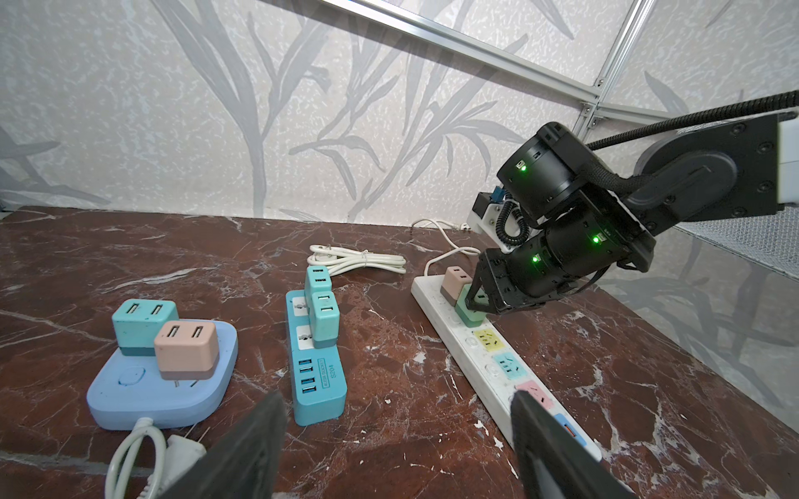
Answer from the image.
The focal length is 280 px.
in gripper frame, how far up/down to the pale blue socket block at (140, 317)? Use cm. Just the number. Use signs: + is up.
-7.5
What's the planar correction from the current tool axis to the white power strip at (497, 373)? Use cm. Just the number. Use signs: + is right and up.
[12.7, -19.8]
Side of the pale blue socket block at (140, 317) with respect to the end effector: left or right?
left
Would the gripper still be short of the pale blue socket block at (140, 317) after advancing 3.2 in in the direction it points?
Yes.
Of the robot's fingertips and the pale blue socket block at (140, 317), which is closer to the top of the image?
The pale blue socket block at (140, 317).
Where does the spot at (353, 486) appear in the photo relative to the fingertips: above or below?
Below.
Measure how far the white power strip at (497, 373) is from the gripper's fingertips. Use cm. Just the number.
29.8
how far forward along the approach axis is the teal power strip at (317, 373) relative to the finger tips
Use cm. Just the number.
14.6
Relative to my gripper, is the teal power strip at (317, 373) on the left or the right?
left
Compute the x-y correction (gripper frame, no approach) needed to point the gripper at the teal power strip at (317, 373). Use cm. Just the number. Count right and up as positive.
[-8.2, -15.2]
